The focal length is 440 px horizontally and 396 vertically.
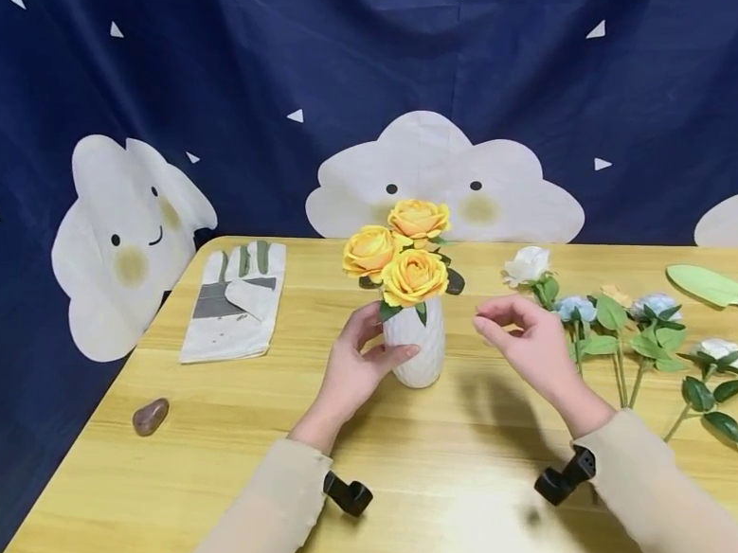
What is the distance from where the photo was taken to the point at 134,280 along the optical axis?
67.2 centimetres

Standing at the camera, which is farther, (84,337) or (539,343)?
(84,337)

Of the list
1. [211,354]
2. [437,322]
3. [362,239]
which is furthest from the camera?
[211,354]

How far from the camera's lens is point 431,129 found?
2.015 feet

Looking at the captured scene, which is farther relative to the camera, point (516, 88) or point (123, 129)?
point (123, 129)

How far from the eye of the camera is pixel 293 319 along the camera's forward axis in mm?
665

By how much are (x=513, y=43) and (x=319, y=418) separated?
0.515 metres

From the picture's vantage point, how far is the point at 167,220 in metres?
0.755

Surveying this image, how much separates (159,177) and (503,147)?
561 millimetres

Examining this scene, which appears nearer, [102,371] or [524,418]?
[524,418]

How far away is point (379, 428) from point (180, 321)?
1.172 ft

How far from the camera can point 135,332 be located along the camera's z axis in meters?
0.674

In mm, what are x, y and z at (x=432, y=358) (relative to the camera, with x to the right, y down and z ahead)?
(74, 106, 518)

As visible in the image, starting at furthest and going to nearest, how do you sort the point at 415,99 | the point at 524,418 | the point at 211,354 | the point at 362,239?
the point at 211,354
the point at 415,99
the point at 524,418
the point at 362,239

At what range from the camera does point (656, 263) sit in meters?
0.672

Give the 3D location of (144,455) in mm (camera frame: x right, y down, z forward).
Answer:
(-262, 233, 545)

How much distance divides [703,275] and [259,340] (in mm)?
672

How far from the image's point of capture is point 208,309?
2.308 feet

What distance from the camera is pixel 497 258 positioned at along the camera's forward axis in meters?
0.726

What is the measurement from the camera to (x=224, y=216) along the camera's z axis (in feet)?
2.661

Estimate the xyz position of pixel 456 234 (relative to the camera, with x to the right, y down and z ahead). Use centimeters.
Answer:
(14.8, -8.0, 74.4)

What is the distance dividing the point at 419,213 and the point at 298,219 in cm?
42.5

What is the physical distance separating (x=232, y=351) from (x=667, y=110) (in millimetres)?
684
